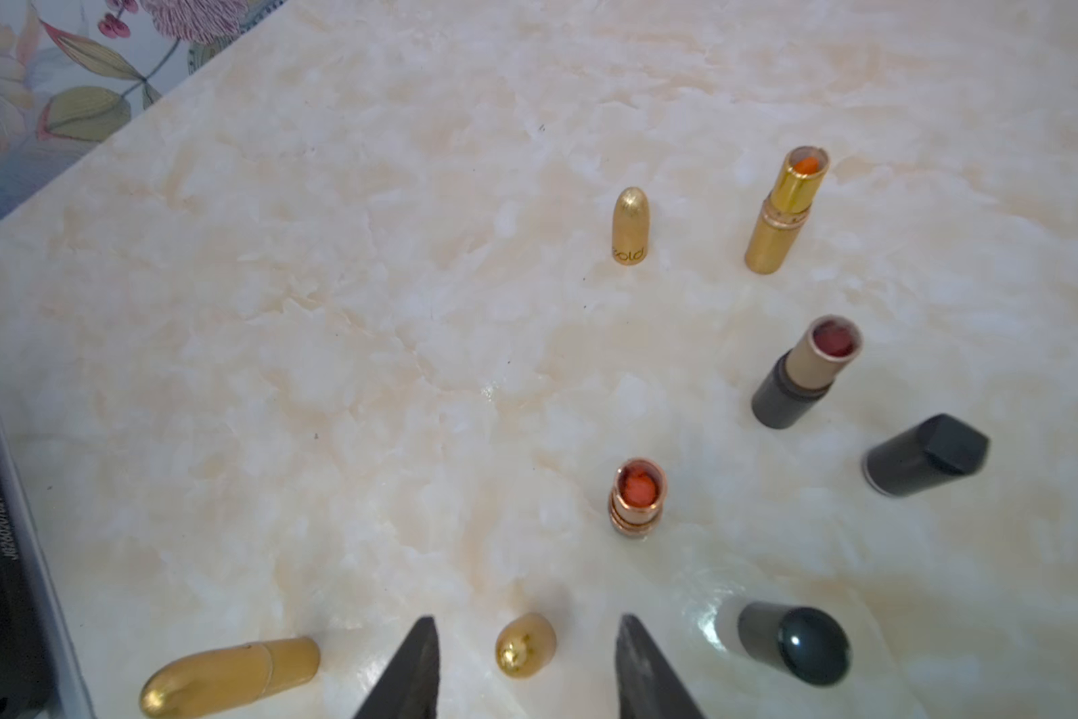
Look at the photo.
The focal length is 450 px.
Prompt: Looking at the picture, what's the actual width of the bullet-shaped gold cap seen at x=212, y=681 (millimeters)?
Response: 20 mm

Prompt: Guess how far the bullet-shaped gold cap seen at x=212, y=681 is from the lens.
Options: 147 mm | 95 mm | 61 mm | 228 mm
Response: 147 mm

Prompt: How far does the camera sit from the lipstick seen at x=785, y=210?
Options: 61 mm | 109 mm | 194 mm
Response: 194 mm

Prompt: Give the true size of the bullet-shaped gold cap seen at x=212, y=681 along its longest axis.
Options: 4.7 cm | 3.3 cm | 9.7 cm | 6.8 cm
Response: 6.8 cm

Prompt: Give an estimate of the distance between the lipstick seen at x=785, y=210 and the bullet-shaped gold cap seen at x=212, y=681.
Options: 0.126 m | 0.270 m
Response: 0.270 m

